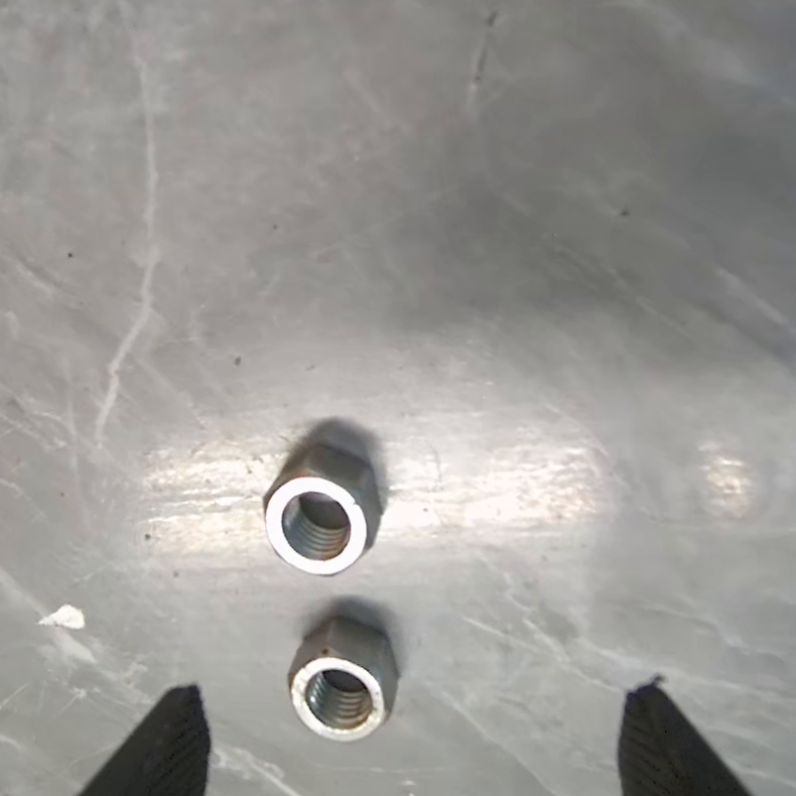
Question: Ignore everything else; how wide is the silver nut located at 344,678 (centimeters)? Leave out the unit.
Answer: 2.6

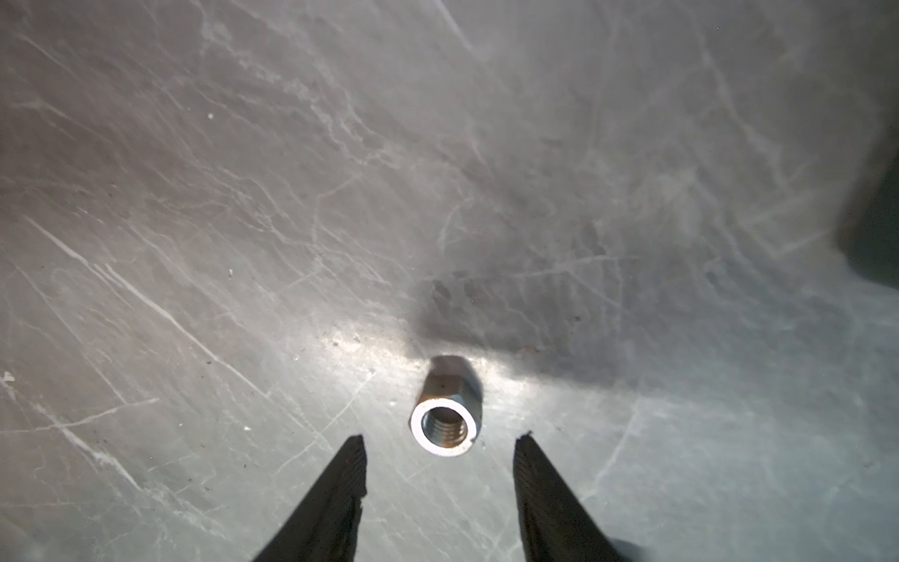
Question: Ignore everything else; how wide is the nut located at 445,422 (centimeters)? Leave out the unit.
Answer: 2.3

